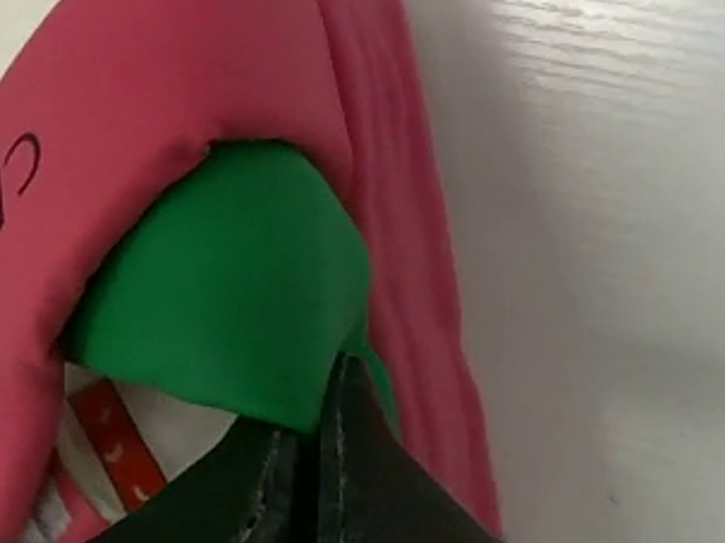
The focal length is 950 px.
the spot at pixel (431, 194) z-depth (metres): 0.197
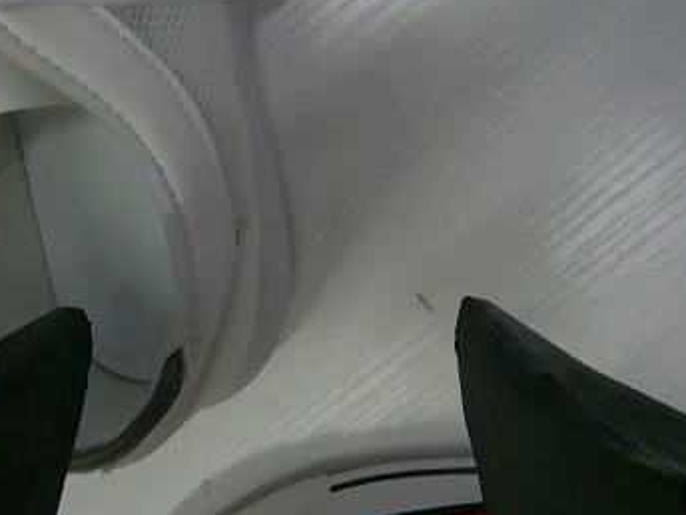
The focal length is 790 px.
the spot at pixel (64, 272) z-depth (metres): 0.206
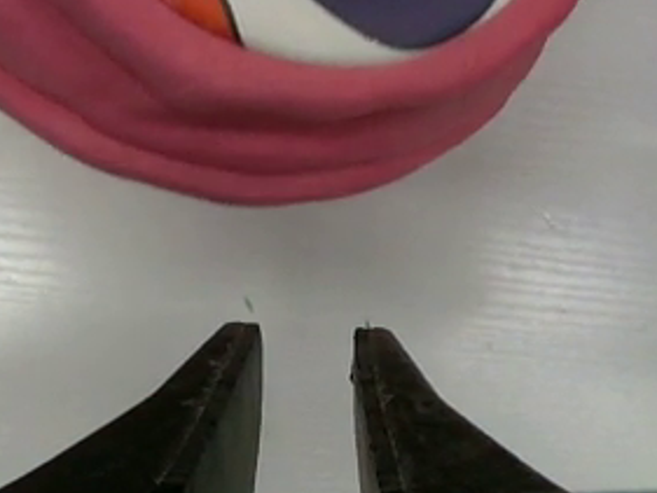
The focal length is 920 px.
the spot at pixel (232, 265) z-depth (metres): 0.317
